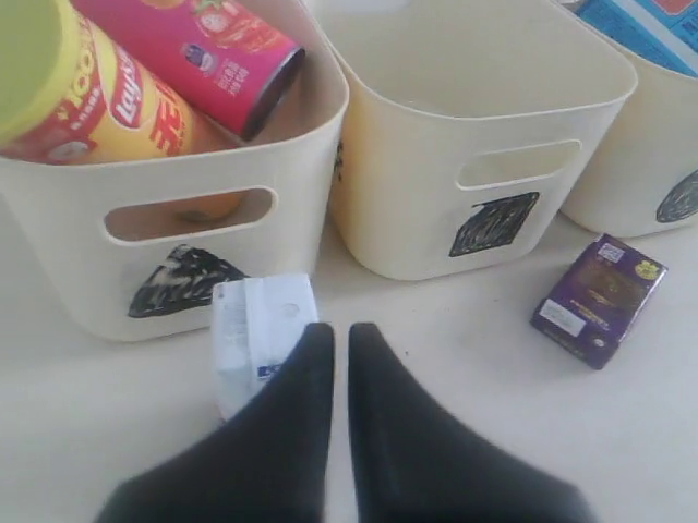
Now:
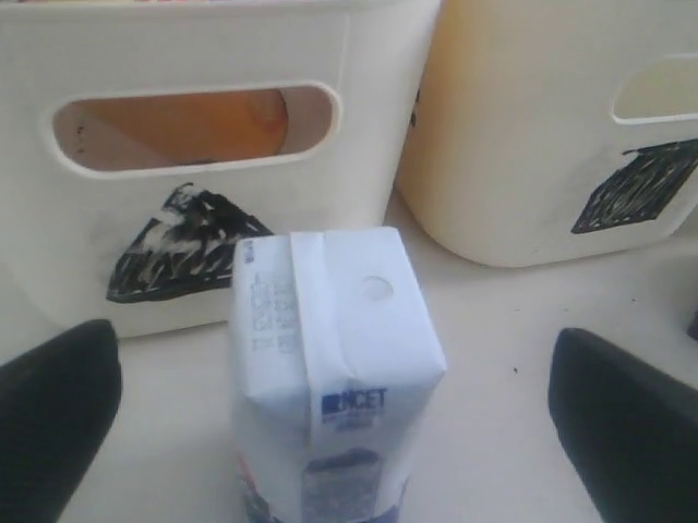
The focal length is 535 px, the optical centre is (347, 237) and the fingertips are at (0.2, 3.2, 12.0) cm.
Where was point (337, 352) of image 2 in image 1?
[267, 345]
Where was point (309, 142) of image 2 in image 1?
[258, 216]
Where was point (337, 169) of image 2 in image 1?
[278, 230]
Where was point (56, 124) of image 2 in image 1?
[107, 219]
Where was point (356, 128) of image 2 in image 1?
[288, 206]
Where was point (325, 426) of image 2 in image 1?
[259, 383]
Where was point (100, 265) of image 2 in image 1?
[124, 295]
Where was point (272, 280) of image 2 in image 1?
[233, 307]
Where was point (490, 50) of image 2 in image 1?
[378, 149]
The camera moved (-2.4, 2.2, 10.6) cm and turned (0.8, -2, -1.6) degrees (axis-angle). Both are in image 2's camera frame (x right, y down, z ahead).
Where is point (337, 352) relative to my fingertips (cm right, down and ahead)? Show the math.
Match in image 1: (267, 345)
Lens distortion: small
With the camera's turn undone = (267, 345) rotated by (-0.8, 2, 1.6) degrees = (283, 350)
Disparity in x = 283 - 337 = -54 px
Pixels from centre = 283 - 347 = -64 px
Depth = (focal length · move right - pixels from centre · move ahead) / disparity = (535 · (-2.4) - (-64) · 10.6) / (-54) = (-1284 - (-678.4)) / (-54) = -605.6 / (-54) = 11.2 cm
Right of the camera = (x - centre x) · depth / focal length = (337 - 347) · 11.2 / 535 = -0.2 cm
Down from the camera = (y - centre y) · depth / focal length = (352 - 237) · 11.2 / 535 = 2.4 cm
From the fingertips = (right, down, depth) - fingertips = (-0.2, 2.4, 11.2) - (0.2, 3.2, 12.0) = (-0.4, -0.8, -0.8) cm
Between the fingers? maybe
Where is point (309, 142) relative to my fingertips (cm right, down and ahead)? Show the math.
Match in image 1: (258, 216)
Lens distortion: small
With the camera's turn undone = (258, 216) rotated by (-0.8, 2, 1.6) degrees = (278, 221)
Disparity in y = 221 - 142 = 79 px
Pixels from centre = 221 - 237 = -16 px
Depth = (focal length · move down - pixels from centre · move ahead) / disparity = (535 · 2.2 - (-16) · 10.6) / 79 = (1177 - (-169.6)) / 79 = 1346.6 / 79 = 17.0 cm
Right of the camera = (x - centre x) · depth / focal length = (309 - 347) · 17.0 / 535 = -1.2 cm
Down from the camera = (y - centre y) · depth / focal length = (142 - 237) · 17.0 / 535 = -3.0 cm
From the fingertips = (right, down, depth) - fingertips = (-1.2, -3.0, 17.0) - (0.2, 3.2, 12.0) = (-1.4, -6.2, 5.0) cm
Between the fingers? no
